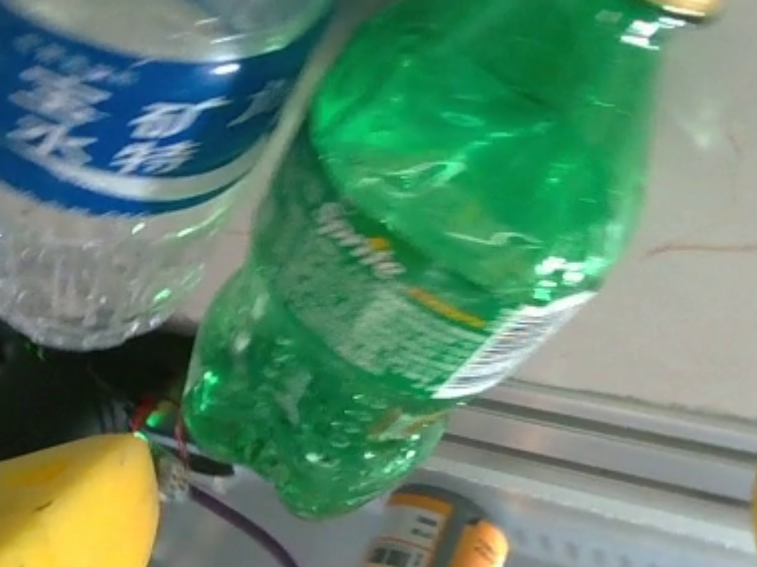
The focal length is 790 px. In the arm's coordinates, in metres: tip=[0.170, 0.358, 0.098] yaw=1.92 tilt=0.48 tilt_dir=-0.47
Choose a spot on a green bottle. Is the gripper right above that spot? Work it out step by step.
Green bottle: pixel (451, 215)
Going straight down, the gripper lands at: (542, 265)
Gap right in the image ≈ -0.014 m
Gap up in the image ≈ 0.006 m
Image right, in the arm's axes = (cos(yaw), sin(yaw)) = (cos(1.92), sin(1.92)) = (-0.342, 0.940)
Image up, in the arm's axes = (-sin(yaw), cos(yaw)) = (-0.940, -0.342)
Move = gap right × image right + gap up × image up = -0.014 × (-0.342, 0.940) + 0.006 × (-0.940, -0.342) = (-0.001, -0.015) m
Goal = tip + move = (0.170, 0.358) + (-0.001, -0.015) = (0.169, 0.343) m
Distance to move = √((-0.001)² + (-0.015)²) = 0.015 m
Lined up (within 0.02 m)? 0.015 < 0.02, so yes
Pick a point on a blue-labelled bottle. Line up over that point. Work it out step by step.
Blue-labelled bottle: pixel (111, 75)
Going straight down, the gripper lands at: (542, 265)
Gap right in the image ≈ -0.059 m
Gap up in the image ≈ 0.027 m
Image right, in the arm's axes = (cos(yaw), sin(yaw)) = (cos(1.92), sin(1.92)) = (-0.342, 0.940)
Image up, in the arm's axes = (-sin(yaw), cos(yaw)) = (-0.940, -0.342)
Move = gap right × image right + gap up × image up = -0.059 × (-0.342, 0.940) + 0.027 × (-0.940, -0.342) = (-0.005, -0.065) m
Goal = tip + move = (0.170, 0.358) + (-0.005, -0.065) = (0.165, 0.293) m
Distance to move = √((-0.005)² + (-0.065)²) = 0.065 m
Lined up before moving (within 0.02 m)? 0.065 ≥ 0.02, so no
